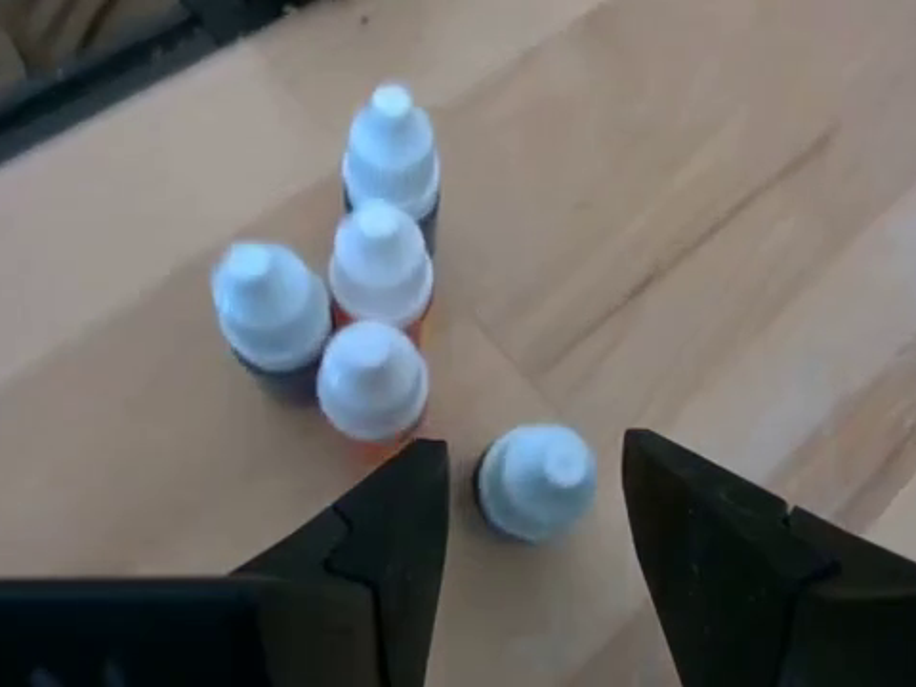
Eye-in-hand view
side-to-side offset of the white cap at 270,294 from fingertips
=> Left 0.040 m.
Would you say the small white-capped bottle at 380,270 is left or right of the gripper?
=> Left.
